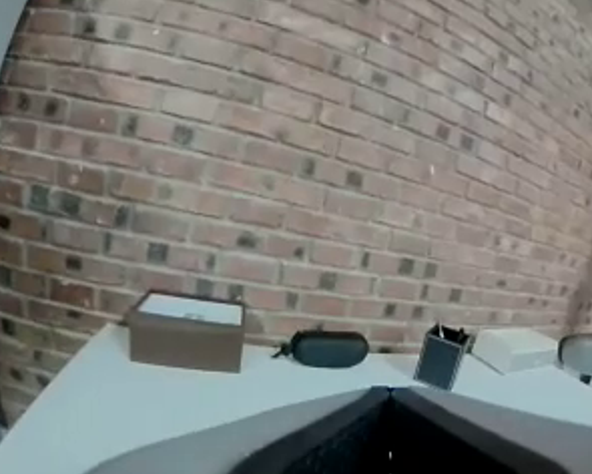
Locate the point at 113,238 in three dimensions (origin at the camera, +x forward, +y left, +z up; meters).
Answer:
(0.604, 0.369, -0.001)

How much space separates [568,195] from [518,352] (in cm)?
61.2

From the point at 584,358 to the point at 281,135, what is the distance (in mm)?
608

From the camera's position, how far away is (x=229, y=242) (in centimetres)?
63.9

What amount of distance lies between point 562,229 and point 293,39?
3.373 feet

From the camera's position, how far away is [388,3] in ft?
1.939

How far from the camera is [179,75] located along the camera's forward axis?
1.878 feet

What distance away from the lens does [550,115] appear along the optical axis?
0.703m

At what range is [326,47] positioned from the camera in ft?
1.957

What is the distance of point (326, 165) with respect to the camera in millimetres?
641

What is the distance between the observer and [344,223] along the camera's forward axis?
66.6 centimetres

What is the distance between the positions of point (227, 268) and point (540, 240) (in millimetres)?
933

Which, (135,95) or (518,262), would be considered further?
(518,262)

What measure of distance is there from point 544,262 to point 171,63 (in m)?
1.180

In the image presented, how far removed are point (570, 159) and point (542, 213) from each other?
9.81 inches

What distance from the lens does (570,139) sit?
732 mm

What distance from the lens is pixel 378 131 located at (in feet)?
2.110

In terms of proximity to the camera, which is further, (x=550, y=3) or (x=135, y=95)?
(x=550, y=3)

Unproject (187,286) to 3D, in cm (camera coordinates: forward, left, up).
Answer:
(64.0, 22.6, -10.0)

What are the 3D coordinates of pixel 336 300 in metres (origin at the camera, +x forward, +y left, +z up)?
(0.692, -0.089, -0.147)

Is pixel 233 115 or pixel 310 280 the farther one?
pixel 310 280
